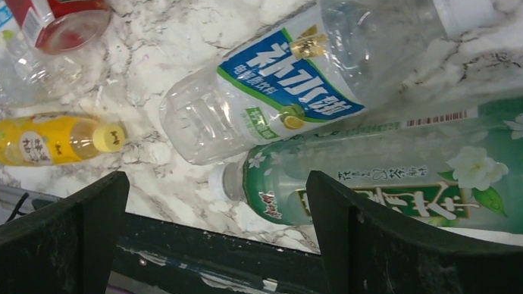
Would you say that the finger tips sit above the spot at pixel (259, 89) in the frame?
no
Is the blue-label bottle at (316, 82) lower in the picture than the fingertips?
no
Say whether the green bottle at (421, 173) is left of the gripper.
no
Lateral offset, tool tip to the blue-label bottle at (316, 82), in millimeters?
50mm to the right
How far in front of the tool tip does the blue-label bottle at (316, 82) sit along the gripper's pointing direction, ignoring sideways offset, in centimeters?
about 4.4cm
